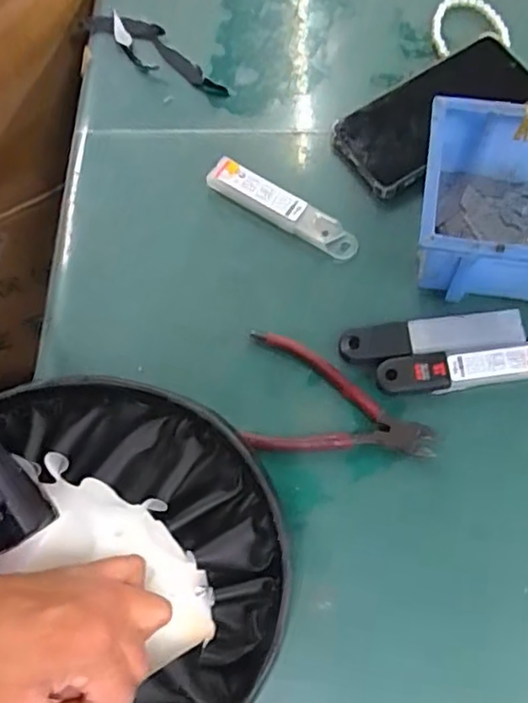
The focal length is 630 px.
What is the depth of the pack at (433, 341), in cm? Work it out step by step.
Edges: (338, 350), (522, 323)
Real span ≈ 13.0 cm
Apparent span = √((522 − 338)² + (350 − 323)²) = 186 px
Distance from the camera = focal length × real span ÷ apparent span = 630 × 13.0 ÷ 186 = 44.0 cm
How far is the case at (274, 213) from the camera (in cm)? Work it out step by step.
Edges: (211, 169), (357, 252)
Real span ≈ 12.6 cm
Apparent span = √((357 − 211)² + (252 − 169)²) = 168 px
Distance from the camera = focal length × real span ÷ apparent span = 630 × 12.6 ÷ 168 = 47.2 cm
